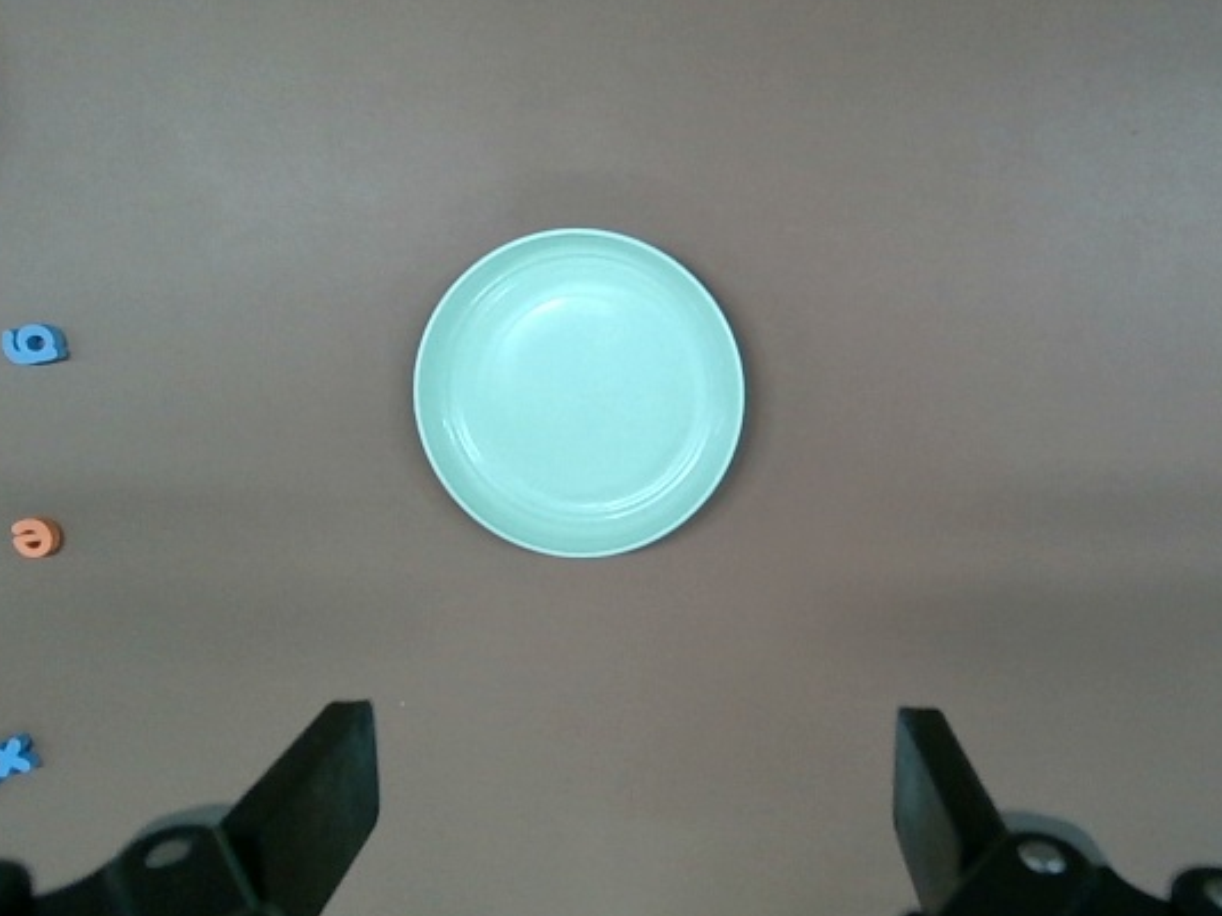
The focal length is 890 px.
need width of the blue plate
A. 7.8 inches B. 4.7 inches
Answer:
A.
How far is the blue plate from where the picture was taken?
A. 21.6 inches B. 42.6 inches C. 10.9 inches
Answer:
A.
